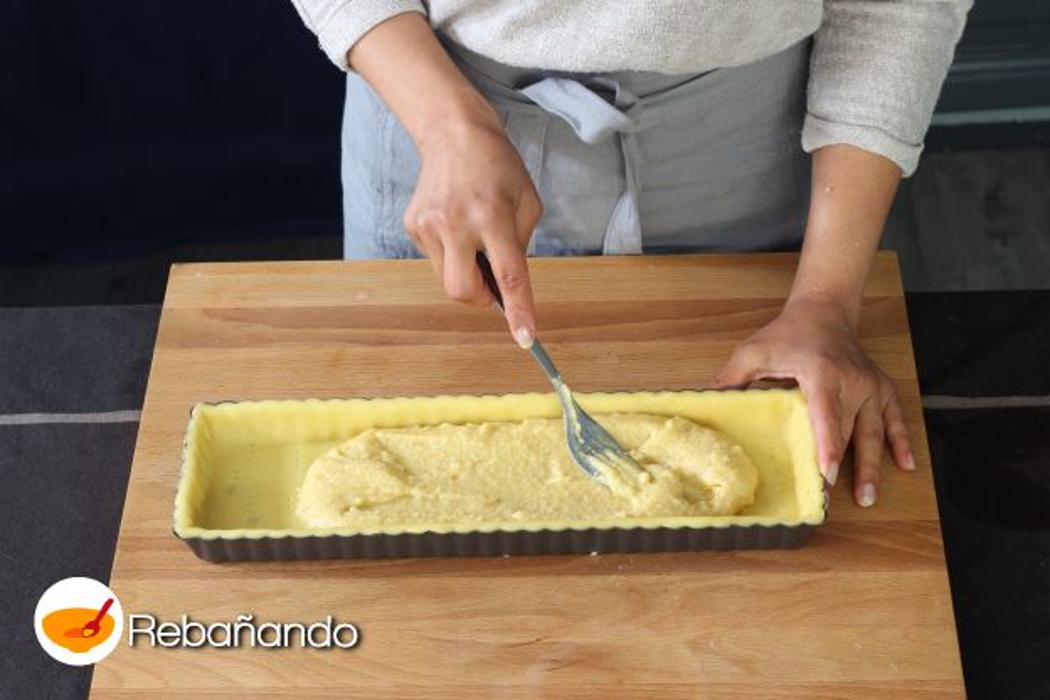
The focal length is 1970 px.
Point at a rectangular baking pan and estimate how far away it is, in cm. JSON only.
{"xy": [295, 434], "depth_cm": 113.9}
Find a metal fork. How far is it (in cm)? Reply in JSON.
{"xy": [578, 419], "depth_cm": 112.4}
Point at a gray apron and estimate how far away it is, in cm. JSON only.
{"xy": [611, 159], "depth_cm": 123.5}
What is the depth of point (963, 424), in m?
1.414
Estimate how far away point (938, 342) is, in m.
1.512
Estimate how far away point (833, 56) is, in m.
1.192
